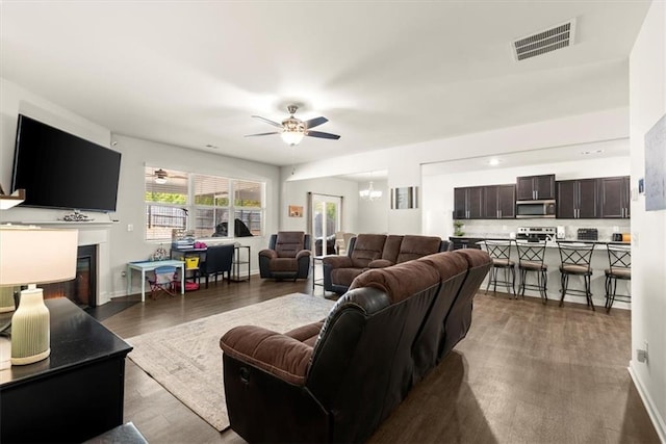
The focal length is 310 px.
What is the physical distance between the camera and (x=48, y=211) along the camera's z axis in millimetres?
3736

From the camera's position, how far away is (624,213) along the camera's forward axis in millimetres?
6383

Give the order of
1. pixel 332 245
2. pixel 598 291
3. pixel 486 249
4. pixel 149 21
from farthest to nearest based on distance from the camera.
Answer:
pixel 332 245 > pixel 486 249 > pixel 598 291 > pixel 149 21

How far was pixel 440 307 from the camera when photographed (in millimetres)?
2047

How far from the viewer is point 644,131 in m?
2.19

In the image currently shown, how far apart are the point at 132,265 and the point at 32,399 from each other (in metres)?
4.42

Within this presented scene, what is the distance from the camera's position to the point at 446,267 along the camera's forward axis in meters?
1.90

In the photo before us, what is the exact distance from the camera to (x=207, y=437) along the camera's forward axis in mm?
1828

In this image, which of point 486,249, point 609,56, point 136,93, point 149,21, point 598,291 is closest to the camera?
point 149,21

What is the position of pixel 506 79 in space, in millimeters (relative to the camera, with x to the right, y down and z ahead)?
(1713, -1410, 3086)

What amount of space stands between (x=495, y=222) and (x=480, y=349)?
18.9 ft

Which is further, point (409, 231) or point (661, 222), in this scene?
point (409, 231)

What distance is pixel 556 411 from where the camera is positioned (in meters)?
2.08

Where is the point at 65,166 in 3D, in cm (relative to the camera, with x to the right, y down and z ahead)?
(-320, -66, 373)

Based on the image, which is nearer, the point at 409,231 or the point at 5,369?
the point at 5,369

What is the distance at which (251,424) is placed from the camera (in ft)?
5.42

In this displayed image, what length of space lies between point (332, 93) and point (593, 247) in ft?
14.4

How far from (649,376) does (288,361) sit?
250cm

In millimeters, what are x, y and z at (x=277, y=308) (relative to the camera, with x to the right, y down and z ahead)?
(-789, 1224, 4422)

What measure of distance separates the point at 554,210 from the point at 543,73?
5296 mm

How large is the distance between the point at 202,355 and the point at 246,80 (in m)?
2.68

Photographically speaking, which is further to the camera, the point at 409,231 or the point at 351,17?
the point at 409,231

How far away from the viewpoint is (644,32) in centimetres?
220
